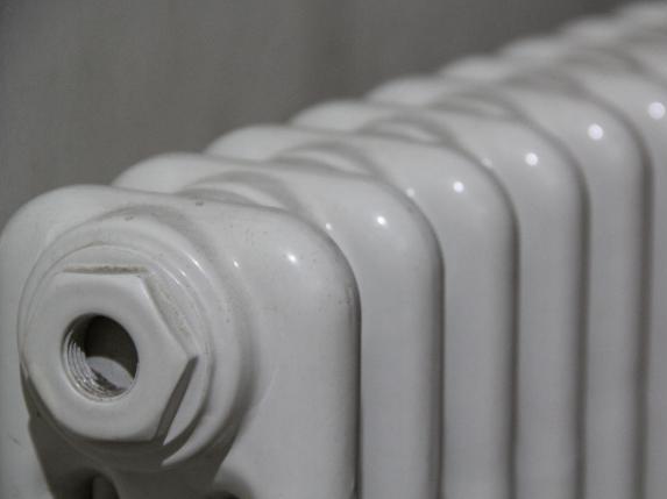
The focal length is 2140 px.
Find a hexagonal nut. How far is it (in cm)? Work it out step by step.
Location: (70, 366)
Endpoints: (58, 271), (161, 436)
Apparent span = sqrt((161 - 58)**2 + (436 - 271)**2) = 195 px
Actual span ~ 4.5 cm
Depth = focal length * actual span / apparent span = 2140 * 4.5 / 195 = 49.4 cm
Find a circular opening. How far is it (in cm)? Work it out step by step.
Location: (100, 357)
Endpoints: (83, 318), (118, 396)
Apparent span = sqrt((118 - 83)**2 + (396 - 318)**2) = 85 px
Actual span ~ 2.0 cm
Depth = focal length * actual span / apparent span = 2140 * 2.0 / 85 = 50.4 cm
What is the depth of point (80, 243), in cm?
50.9
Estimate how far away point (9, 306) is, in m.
0.537
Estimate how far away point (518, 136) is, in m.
0.625
